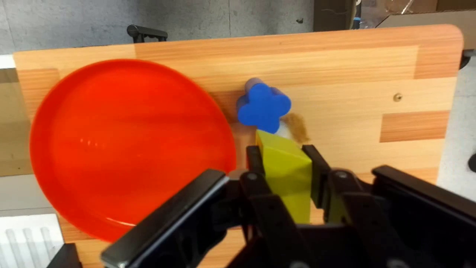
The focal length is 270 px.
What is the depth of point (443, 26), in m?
0.246
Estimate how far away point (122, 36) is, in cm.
76.2
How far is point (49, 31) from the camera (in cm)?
75.5
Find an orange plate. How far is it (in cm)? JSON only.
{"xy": [126, 148], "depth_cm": 26.2}
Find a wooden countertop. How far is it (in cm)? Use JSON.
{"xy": [353, 74], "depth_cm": 25.6}
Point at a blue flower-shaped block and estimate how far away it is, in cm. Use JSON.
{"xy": [264, 106], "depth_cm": 21.7}
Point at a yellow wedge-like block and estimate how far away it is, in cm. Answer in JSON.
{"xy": [287, 178], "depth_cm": 14.9}
